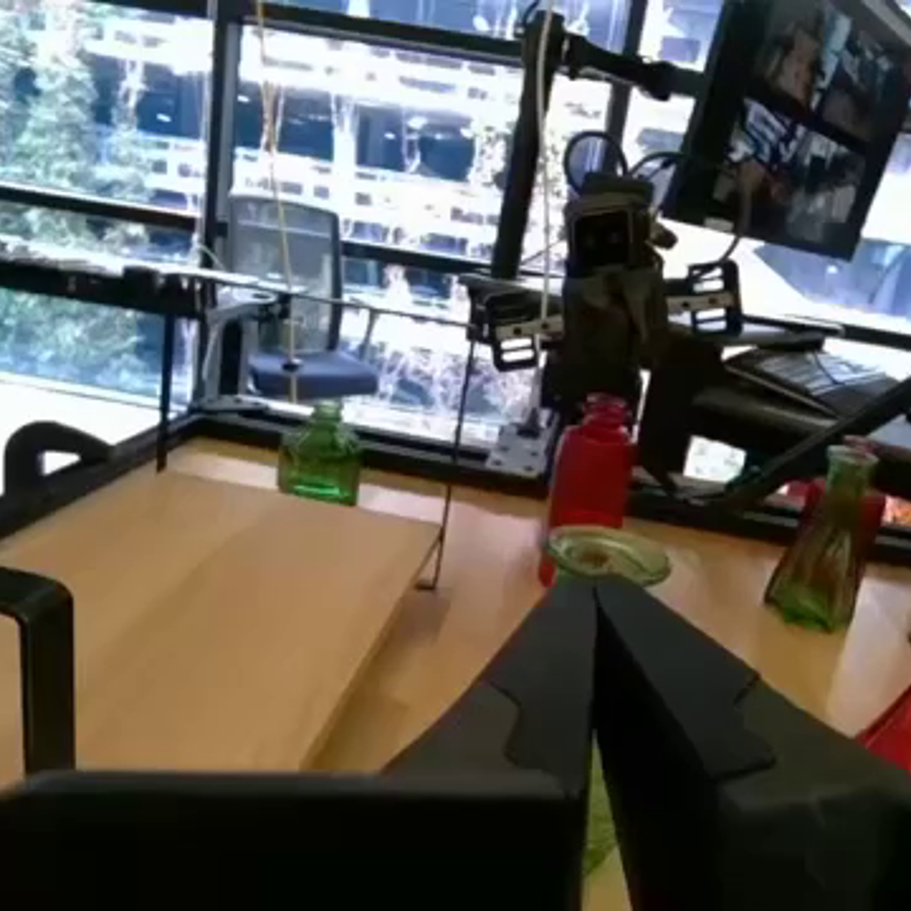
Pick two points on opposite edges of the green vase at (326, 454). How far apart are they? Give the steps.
True size ≈ 6.8 cm
Endpoints: (279, 454), (360, 454)
Size in the image = 360 − 279 = 81 px
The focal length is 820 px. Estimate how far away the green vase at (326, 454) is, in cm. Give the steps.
Depth = focal length × true size ÷ size in the image = 820 × 6.8 ÷ 81 = 68.8 cm
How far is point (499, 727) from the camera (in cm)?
6.5
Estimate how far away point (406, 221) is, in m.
3.193
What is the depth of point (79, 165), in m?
3.126
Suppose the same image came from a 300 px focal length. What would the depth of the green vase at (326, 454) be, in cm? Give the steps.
Depth = focal length × true size ÷ size in the image = 300 × 6.8 ÷ 81 = 25.2 cm
